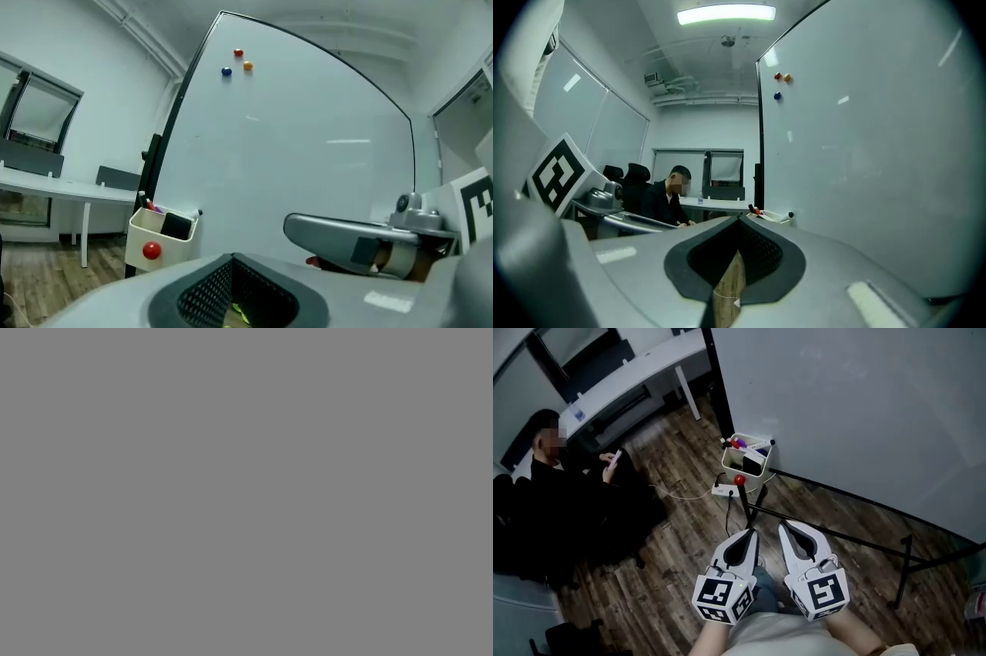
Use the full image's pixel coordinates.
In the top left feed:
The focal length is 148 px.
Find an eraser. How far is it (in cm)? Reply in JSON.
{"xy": [177, 223], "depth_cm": 25.5}
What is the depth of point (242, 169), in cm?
35.7
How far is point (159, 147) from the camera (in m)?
0.34
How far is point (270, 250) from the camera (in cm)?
35.9
